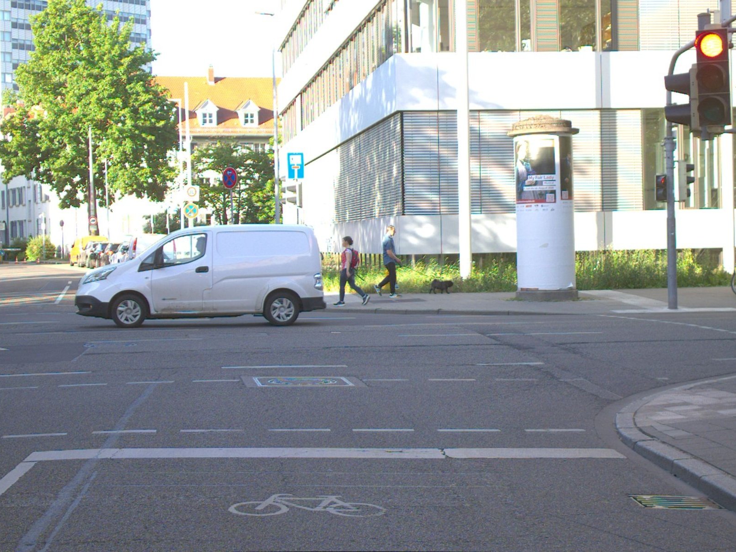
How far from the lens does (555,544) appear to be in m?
8.33

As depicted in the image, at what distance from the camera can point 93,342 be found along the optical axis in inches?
924

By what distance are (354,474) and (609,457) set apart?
206 centimetres

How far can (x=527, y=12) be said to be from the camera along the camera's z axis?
52245 mm

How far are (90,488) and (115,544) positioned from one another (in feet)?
5.95

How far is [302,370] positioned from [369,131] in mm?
39537

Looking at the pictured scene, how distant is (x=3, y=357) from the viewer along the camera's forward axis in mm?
21068

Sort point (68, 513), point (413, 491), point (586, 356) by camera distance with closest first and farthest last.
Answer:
point (68, 513) → point (413, 491) → point (586, 356)

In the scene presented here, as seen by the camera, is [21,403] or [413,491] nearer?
[413,491]

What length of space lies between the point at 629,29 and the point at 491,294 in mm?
13338

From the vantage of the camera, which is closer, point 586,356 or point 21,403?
point 21,403

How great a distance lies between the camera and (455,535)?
27.7 feet

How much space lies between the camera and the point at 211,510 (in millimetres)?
9096

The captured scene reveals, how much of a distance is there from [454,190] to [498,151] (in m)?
1.77

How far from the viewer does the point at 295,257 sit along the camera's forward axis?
28.3m

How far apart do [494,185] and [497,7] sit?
777 centimetres

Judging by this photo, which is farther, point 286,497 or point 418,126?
point 418,126

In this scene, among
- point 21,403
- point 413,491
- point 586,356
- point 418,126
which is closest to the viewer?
point 413,491

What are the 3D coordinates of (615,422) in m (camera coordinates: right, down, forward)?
(2.13, 1.25, 13.57)

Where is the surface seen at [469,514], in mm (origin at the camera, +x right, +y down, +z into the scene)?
(594, 1377, 9199)

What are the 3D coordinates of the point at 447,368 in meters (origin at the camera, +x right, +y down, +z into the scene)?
(0.93, 1.07, 18.36)

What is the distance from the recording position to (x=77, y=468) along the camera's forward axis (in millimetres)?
10677

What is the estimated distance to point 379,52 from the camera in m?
55.2
